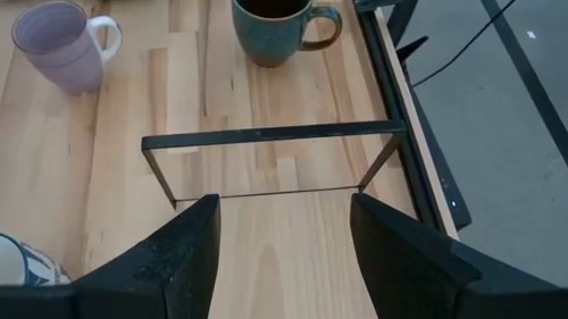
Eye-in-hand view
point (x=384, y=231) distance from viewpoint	87 millimeters
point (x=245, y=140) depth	274 millimeters
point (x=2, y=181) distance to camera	427 millimeters
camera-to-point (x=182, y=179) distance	447 millimeters
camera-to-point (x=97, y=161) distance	448 millimeters
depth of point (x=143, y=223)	421 millimeters
